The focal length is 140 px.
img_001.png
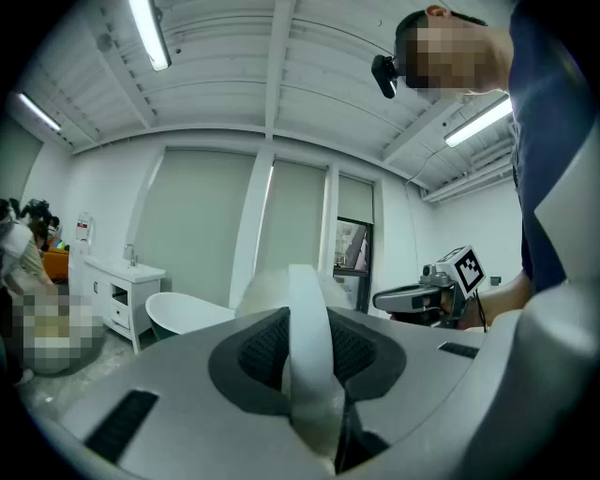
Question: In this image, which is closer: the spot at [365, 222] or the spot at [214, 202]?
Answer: the spot at [214, 202]

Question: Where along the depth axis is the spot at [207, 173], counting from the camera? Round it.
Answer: 1.6 m

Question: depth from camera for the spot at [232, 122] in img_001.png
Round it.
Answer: 1.4 m

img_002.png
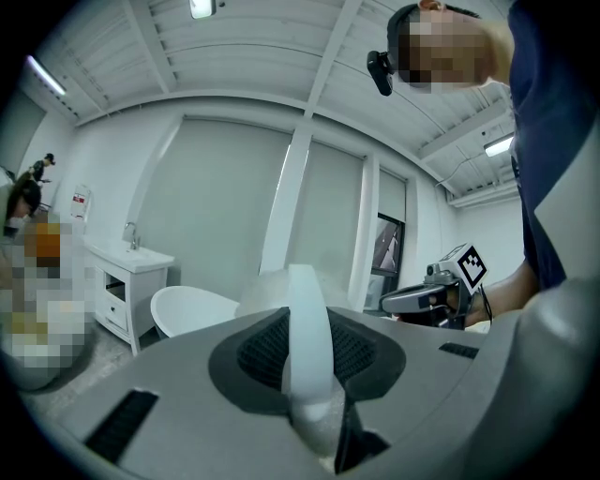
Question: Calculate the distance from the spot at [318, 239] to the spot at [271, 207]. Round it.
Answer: 0.6 m

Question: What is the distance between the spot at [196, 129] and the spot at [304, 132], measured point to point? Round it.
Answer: 1.3 m

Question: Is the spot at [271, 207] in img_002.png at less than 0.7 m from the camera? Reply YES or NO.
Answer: NO

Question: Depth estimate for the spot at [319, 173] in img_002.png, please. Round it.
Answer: 1.5 m

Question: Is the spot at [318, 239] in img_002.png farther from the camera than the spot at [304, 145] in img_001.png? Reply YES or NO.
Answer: NO

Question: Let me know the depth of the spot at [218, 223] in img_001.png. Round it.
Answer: 1.6 m

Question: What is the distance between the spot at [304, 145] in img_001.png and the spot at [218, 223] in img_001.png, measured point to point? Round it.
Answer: 1.5 m

